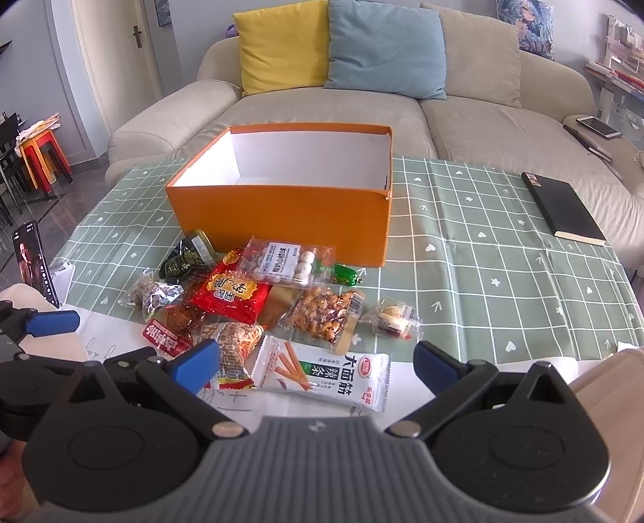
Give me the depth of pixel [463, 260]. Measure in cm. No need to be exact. 40 centimetres
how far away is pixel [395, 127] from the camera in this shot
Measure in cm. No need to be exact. 72 centimetres
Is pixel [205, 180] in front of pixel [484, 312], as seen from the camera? no
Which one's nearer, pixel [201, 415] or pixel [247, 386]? pixel [201, 415]
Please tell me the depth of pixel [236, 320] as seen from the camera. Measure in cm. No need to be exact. 33 centimetres
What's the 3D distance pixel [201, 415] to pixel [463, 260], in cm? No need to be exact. 41 centimetres
